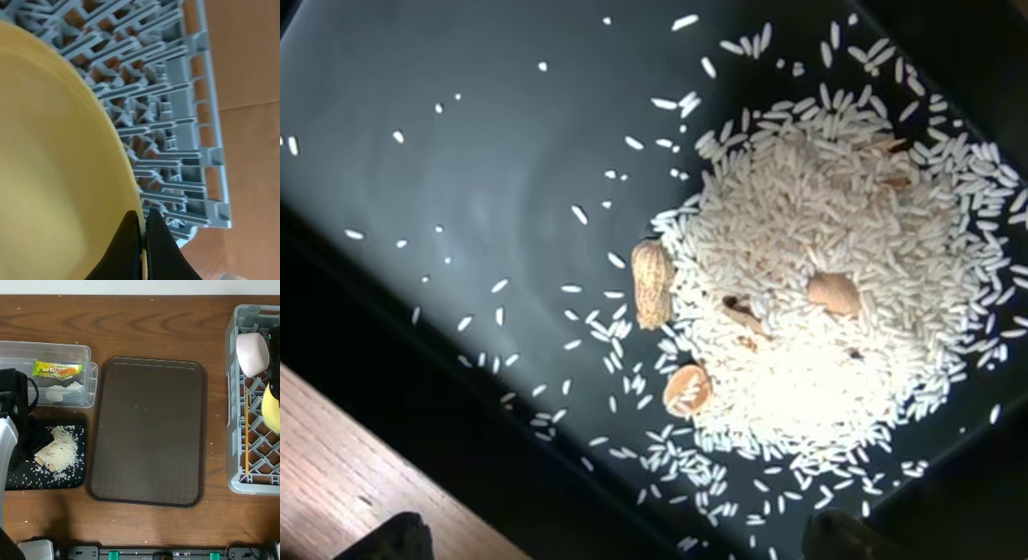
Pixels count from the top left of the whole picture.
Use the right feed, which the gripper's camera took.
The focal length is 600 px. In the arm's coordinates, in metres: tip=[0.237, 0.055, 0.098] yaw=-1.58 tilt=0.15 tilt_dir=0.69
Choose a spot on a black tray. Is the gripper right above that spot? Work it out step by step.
Black tray: at (446, 147)
Where the gripper would land: (642, 328)
Error right in the image ≈ -0.063 m
Error up in the image ≈ 0.054 m
Image right, in the arm's axes = (cos(yaw), sin(yaw)) = (cos(-1.58), sin(-1.58)) = (-0.009, -1.000)
Image up, in the arm's axes = (-sin(yaw), cos(yaw)) = (1.000, -0.009)
Move = error right × image right + error up × image up = -0.063 × (-0.009, -1.000) + 0.054 × (1.000, -0.009) = (0.055, 0.063) m
Goal = tip + move = (0.237, 0.055) + (0.055, 0.063) = (0.292, 0.118) m
Length of the move = √(0.055² + 0.063²) = 0.084 m
Lined up (within 0.02 m)? 0.084 ≥ 0.02, so no
